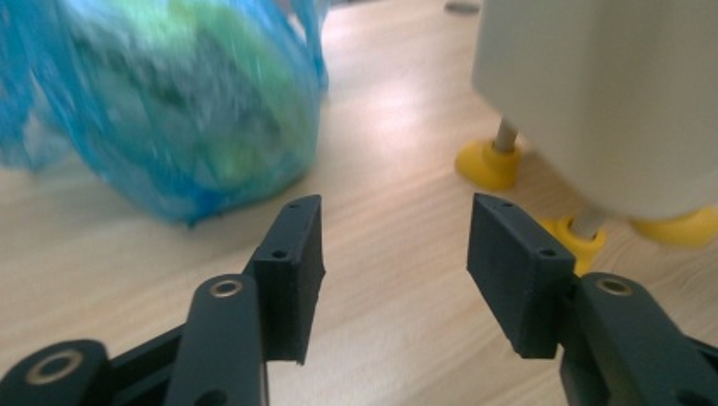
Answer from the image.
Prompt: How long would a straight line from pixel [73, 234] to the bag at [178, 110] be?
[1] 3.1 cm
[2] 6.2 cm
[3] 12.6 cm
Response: [3] 12.6 cm

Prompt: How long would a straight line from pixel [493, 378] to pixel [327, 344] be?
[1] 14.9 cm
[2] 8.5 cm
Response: [2] 8.5 cm

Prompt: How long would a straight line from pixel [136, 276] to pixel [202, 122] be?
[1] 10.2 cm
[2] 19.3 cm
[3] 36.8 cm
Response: [1] 10.2 cm

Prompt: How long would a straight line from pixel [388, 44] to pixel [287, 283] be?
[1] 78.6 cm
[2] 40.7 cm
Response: [2] 40.7 cm

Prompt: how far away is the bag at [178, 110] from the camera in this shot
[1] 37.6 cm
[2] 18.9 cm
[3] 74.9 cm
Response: [2] 18.9 cm

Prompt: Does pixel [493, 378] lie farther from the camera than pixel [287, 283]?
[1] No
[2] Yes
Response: [2] Yes

